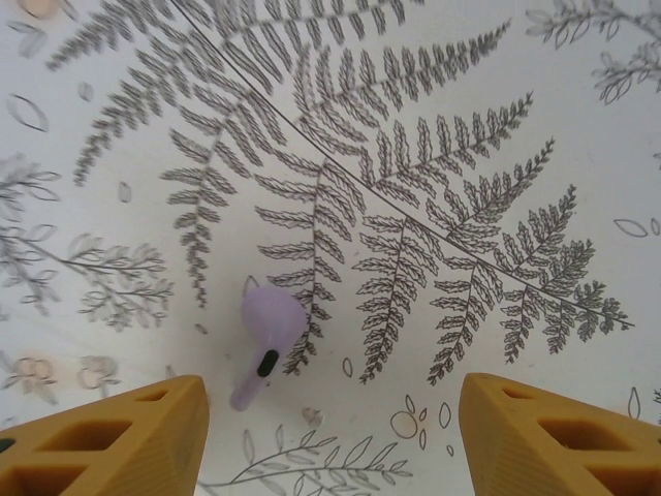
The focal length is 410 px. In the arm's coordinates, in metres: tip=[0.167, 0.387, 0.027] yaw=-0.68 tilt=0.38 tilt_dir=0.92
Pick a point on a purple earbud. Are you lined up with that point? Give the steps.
Purple earbud: at (274, 315)
Spot straight below the gripper: (334, 372)
Offset right in the picture ≈ -0.015 m
Offset up in the picture ≈ 0.016 m
Picture right, in the arm's axes = (cos(yaw), sin(yaw)) = (cos(-0.68), sin(-0.68)) = (0.778, -0.629)
Picture up, in the arm's axes = (-sin(yaw), cos(yaw)) = (0.629, 0.778)
Move = offset right × picture right + offset up × picture up = -0.015 × (0.778, -0.629) + 0.016 × (0.629, 0.778) = (-0.002, 0.022) m
New position = tip + move = (0.167, 0.387) + (-0.002, 0.022) = (0.165, 0.409) m
Length of the move = √((-0.002)² + 0.022²) = 0.022 m
Lined up (within 0.02 m)? 0.022 ≥ 0.02, so no
